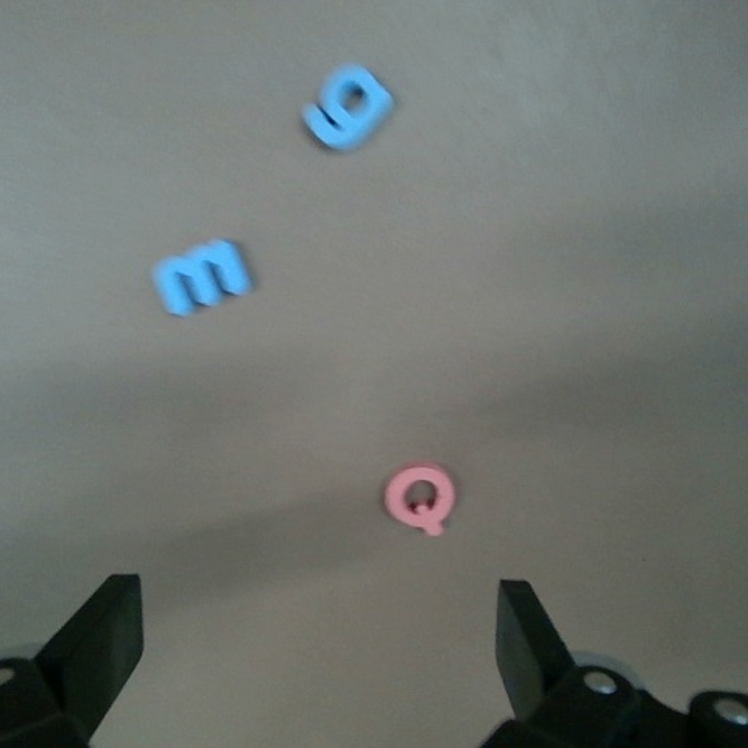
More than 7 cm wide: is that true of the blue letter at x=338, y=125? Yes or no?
no
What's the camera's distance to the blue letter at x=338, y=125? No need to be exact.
about 25 cm
